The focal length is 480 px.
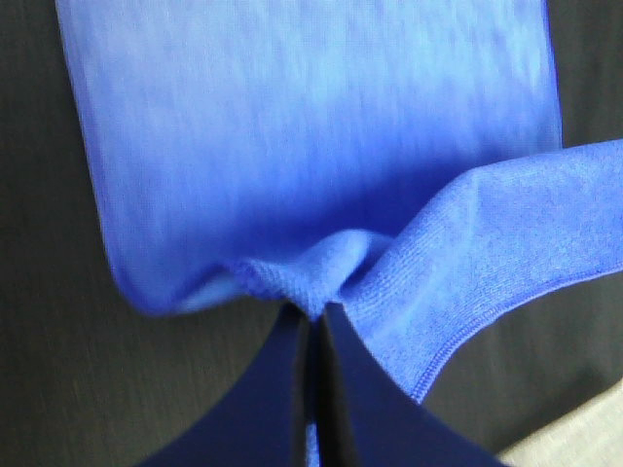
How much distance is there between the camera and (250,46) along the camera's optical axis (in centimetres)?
23.8

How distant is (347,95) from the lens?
26.8cm

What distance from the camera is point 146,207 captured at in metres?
0.211

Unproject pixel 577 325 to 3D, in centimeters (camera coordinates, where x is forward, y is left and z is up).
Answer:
(39.0, -21.5, -9.1)

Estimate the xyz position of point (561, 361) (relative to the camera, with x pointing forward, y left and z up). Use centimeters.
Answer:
(37.8, -19.6, -11.6)

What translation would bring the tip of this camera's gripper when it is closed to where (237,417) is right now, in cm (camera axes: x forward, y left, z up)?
(-5.0, 1.1, 0.2)

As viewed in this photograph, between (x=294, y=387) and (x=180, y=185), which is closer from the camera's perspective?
(x=294, y=387)

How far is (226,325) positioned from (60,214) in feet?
0.289

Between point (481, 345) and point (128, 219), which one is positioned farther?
point (481, 345)

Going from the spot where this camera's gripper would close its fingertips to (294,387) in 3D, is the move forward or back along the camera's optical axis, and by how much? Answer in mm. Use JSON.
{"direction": "back", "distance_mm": 40}

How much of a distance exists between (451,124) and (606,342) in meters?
0.254

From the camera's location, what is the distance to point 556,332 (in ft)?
1.229

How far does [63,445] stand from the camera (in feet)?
0.635

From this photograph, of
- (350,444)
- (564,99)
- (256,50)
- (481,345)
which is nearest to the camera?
(350,444)

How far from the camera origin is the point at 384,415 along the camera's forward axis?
71 mm

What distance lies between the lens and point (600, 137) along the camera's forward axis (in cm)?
41.2

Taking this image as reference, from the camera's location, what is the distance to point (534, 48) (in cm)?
36.0

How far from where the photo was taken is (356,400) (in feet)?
0.248

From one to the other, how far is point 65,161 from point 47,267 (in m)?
0.042

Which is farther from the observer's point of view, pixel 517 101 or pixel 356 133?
pixel 517 101

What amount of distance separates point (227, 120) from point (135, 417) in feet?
0.456

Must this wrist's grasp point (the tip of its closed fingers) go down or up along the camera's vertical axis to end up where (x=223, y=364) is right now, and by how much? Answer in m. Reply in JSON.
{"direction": "down", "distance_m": 0.041}

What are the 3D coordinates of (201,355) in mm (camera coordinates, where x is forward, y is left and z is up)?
(224, 51, -67)

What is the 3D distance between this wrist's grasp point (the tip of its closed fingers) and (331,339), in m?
0.026

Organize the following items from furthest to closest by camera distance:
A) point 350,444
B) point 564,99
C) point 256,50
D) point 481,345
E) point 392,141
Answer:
point 564,99
point 481,345
point 392,141
point 256,50
point 350,444

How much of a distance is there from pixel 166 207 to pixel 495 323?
0.792 ft

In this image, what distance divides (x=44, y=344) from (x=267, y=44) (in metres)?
0.168
